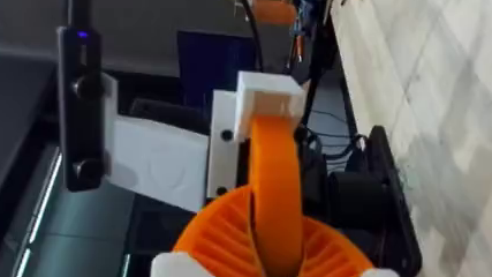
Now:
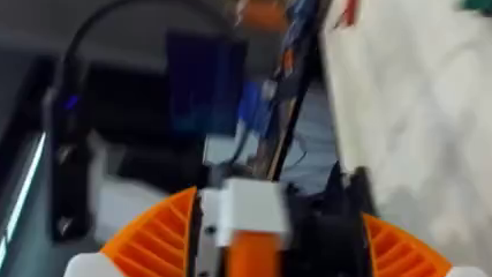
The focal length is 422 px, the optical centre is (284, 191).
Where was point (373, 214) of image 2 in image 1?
[393, 168]
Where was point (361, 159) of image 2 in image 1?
[376, 122]
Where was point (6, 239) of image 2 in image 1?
[30, 240]
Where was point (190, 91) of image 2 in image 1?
[203, 87]
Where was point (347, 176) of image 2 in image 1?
[363, 138]
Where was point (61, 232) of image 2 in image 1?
[76, 174]
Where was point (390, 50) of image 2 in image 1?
[400, 4]
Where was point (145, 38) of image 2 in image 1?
[158, 41]
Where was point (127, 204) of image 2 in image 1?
[139, 144]
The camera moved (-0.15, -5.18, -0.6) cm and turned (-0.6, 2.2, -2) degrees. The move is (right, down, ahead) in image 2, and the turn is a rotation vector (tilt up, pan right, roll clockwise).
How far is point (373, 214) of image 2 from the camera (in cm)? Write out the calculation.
Match in image 1: (393, 168)
Lens distortion: small
With the camera's turn undone = (393, 168) rotated by (0.6, -2.2, 2) degrees = (377, 167)
Disparity in y = 167 − 214 = -47 px
Pixels from centre = 167 − 191 = -24 px
Depth = (focal length × move down − pixels from centre × move ahead) / disparity = (422 × (-5.18) − (-24) × (-0.6)) / (-47) = (-2185.96 − 14.4) / (-47) = -2200.36 / (-47) = 46.8 cm
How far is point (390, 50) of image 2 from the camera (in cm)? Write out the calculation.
Match in image 1: (400, 4)
Lens distortion: small
With the camera's turn undone = (400, 4) rotated by (0.6, -2.2, 2) degrees = (390, 4)
Disparity in y = 4 − 50 = -46 px
Pixels from centre = 4 − 191 = -187 px
Depth = (focal length × move down − pixels from centre × move ahead) / disparity = (422 × (-5.18) − (-187) × (-0.6)) / (-46) = (-2185.96 − 112.2) / (-46) = -2298.16 / (-46) = 50.0 cm
